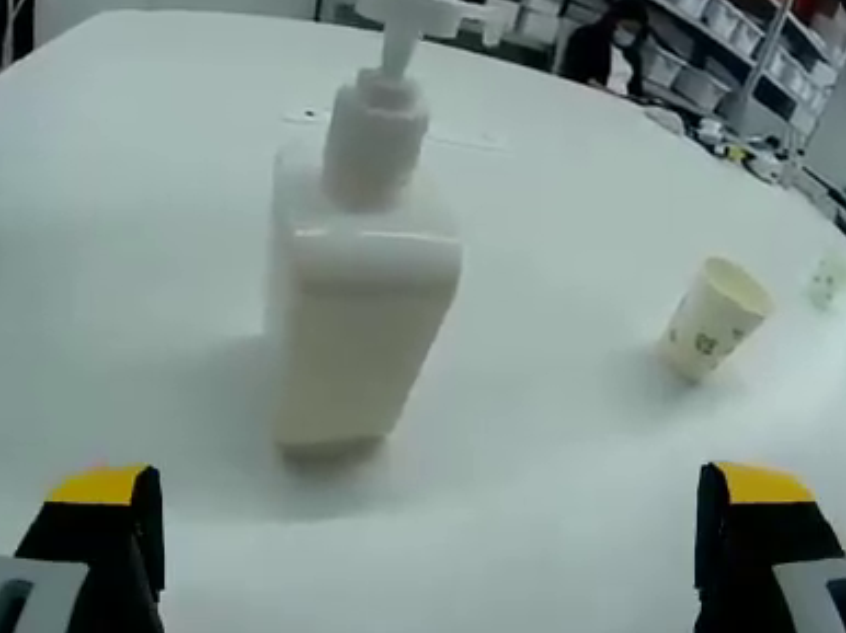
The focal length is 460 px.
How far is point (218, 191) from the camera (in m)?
0.344
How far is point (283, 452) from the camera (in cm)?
20.3
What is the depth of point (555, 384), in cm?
29.0
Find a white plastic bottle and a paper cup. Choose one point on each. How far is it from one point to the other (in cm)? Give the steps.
White plastic bottle: at (364, 246), depth ≈ 14.3 cm
Paper cup: at (724, 303), depth ≈ 27.9 cm
Gap across the image ≈ 22.8 cm
Depth gap = 27.9 - 14.3 = 13.6 cm
Total distance = √(gap across the image² + depth gap²) = √(22.8² + 13.6²) = 26.5 cm
